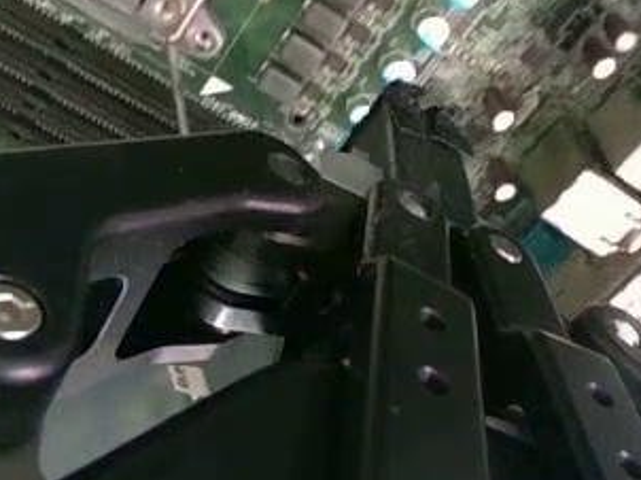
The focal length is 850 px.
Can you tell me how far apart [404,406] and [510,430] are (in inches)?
0.84

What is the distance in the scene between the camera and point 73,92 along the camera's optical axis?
0.221m

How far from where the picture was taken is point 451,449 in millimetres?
75

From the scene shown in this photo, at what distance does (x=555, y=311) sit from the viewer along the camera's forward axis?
0.113 meters

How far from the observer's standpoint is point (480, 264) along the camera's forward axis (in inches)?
4.60

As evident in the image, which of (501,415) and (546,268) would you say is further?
(546,268)

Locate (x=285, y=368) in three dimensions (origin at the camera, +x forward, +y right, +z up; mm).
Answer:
(86, -3, -13)

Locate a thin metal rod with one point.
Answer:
[177, 88]

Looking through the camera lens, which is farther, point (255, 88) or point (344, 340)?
point (255, 88)

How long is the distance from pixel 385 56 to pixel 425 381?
0.144m

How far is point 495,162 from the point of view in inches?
9.11

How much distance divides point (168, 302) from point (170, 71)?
0.122m

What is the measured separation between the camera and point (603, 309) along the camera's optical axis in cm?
11.8

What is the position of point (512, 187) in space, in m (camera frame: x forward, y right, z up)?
(0.225, 0.052, 0.014)

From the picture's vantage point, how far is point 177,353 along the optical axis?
0.108m

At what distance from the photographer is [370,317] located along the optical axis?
0.294ft

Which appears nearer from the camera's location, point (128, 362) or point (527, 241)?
point (128, 362)
